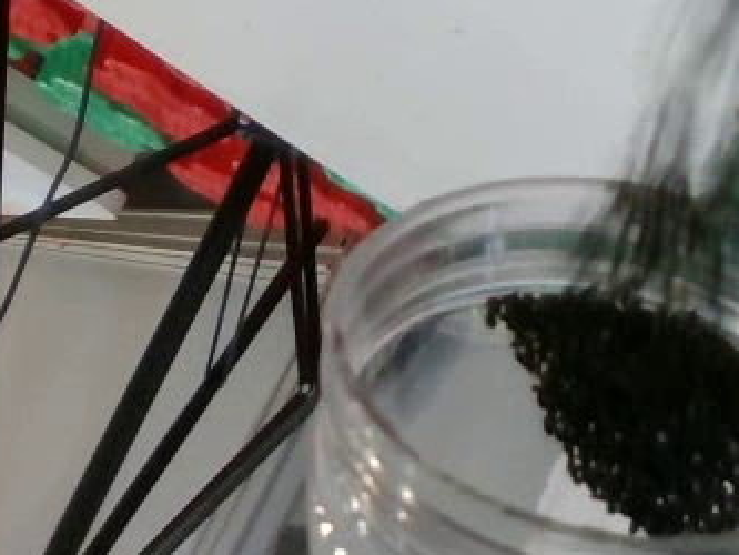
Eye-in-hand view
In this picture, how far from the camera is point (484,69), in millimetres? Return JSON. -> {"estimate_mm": 565}
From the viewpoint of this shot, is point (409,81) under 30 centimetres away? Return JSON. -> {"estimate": false}
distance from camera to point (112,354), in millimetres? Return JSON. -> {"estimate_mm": 1782}
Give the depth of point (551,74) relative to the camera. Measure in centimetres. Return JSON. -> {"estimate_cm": 54.0}
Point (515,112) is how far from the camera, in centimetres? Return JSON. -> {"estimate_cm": 59.4}
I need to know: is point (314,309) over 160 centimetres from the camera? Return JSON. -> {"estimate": false}
